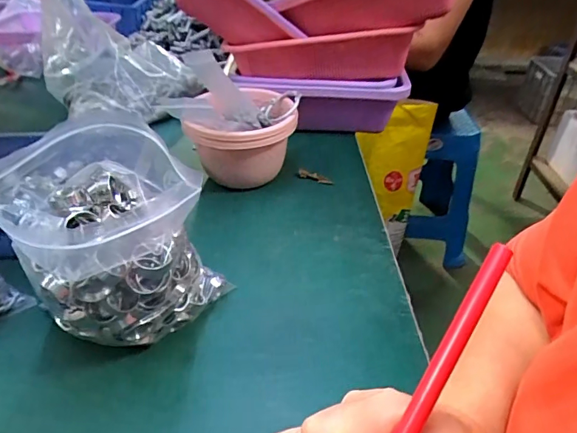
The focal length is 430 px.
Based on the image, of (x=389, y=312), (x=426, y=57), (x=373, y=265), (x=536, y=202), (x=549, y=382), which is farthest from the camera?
(x=536, y=202)

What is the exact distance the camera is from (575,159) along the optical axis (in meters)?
1.27

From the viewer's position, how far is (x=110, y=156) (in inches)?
14.31

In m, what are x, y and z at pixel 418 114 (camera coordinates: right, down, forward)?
(0.283, -0.221, 0.943)

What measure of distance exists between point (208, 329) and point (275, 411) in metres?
0.10

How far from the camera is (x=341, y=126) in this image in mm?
684

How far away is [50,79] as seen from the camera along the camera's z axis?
0.78 m

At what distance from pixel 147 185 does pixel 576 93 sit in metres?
1.90

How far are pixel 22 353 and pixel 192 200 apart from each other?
0.745 feet

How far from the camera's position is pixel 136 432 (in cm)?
32.9

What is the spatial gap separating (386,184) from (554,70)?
1.17 meters

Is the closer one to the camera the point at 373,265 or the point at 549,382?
the point at 549,382

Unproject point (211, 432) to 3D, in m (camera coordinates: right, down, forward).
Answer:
(-0.059, 0.165, 0.332)

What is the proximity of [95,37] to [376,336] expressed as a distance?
29.83 inches

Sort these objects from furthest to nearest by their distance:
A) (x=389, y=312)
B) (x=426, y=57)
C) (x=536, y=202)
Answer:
(x=536, y=202) → (x=426, y=57) → (x=389, y=312)

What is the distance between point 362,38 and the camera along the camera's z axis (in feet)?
1.81

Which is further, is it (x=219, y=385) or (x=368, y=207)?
(x=368, y=207)

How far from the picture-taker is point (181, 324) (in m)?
0.41

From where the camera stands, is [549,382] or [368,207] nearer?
[549,382]

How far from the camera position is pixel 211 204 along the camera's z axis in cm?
55.8

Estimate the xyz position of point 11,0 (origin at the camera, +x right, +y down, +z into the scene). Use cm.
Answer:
(-78.7, -61.1, 123.4)

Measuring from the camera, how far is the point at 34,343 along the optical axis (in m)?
0.40

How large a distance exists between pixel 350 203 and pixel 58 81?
57.7 cm
